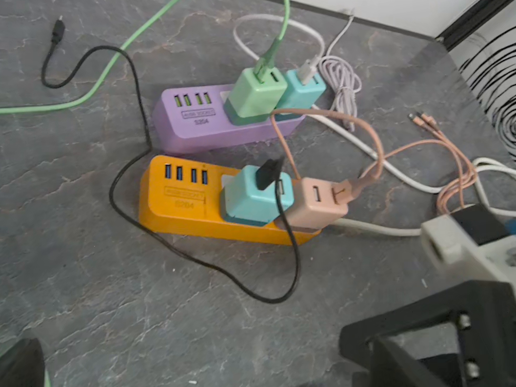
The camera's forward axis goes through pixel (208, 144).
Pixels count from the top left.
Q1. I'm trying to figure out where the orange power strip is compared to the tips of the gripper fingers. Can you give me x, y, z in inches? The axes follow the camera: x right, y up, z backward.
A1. (-0.6, 0.4, -6.9)

